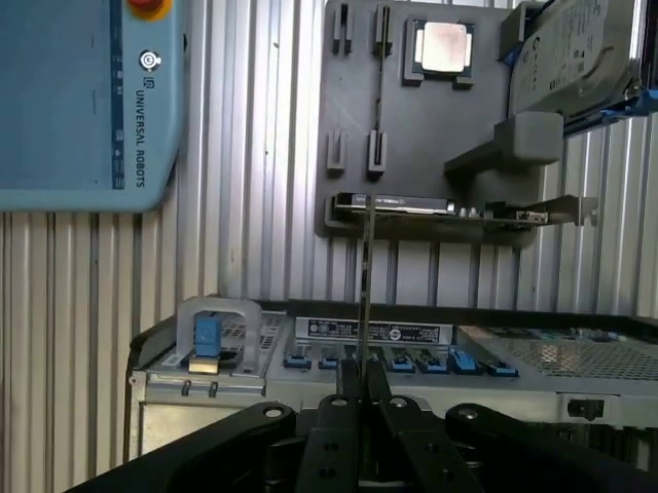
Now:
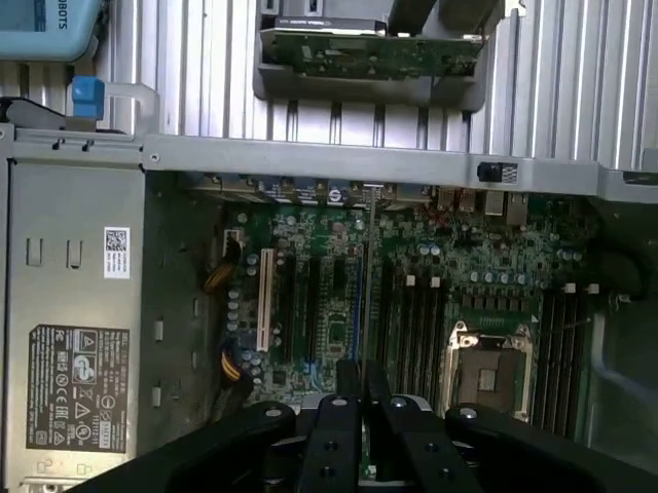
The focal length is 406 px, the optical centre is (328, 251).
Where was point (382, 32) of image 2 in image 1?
[452, 207]
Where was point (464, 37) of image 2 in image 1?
[529, 215]
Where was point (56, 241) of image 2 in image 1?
hidden
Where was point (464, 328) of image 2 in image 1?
hidden
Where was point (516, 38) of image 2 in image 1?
[563, 176]
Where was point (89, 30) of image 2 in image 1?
[164, 185]
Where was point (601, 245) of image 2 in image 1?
hidden
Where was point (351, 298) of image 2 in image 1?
hidden
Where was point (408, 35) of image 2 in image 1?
[476, 212]
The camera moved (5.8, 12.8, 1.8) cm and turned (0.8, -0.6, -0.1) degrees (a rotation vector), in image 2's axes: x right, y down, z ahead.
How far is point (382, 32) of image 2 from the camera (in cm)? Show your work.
Same point in image 1: (452, 207)
Lens distortion: small
With the camera's turn undone = (452, 207) rotated by (-0.8, 0.6, 0.1) degrees = (457, 213)
Disparity in y = 213 − 32 = 181 px
Pixels from centre = 213 − 251 = -38 px
Depth = (focal length × move down − pixels from centre × move ahead) / disparity = (406 × 12.8 − (-38) × 1.8) / 181 = (5196.8 − (-68.4)) / 181 = 5265.2 / 181 = 29.1 cm
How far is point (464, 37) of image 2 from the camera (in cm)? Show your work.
Same point in image 1: (529, 215)
Lens distortion: small
With the camera's turn undone = (529, 215) rotated by (-0.8, 0.6, 0.1) degrees = (534, 221)
Disparity in y = 221 − 37 = 184 px
Pixels from centre = 221 − 251 = -30 px
Depth = (focal length × move down − pixels from centre × move ahead) / disparity = (406 × 12.8 − (-30) × 1.8) / 184 = (5196.8 − (-54)) / 184 = 5250.8 / 184 = 28.5 cm
